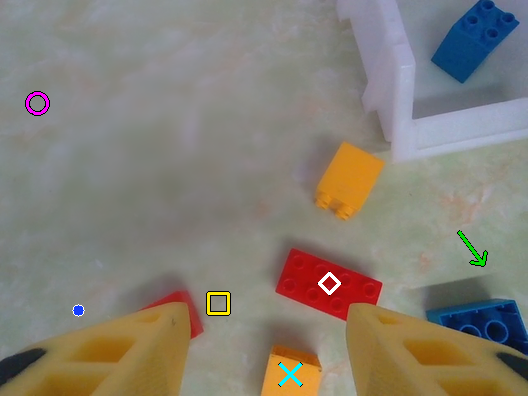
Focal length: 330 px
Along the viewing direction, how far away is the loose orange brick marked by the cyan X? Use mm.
Approx. 189mm.

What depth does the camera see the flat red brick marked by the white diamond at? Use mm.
Approx. 211mm.

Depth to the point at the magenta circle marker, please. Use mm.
Approx. 288mm.

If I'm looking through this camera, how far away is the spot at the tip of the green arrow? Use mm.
Approx. 224mm.

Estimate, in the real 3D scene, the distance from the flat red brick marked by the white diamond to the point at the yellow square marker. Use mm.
Approx. 81mm.

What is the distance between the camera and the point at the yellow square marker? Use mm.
Approx. 233mm.

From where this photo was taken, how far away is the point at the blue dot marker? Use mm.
Approx. 240mm.

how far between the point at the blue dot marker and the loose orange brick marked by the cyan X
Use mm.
Approx. 164mm.

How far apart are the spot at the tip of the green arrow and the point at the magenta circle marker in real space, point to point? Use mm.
Approx. 385mm.

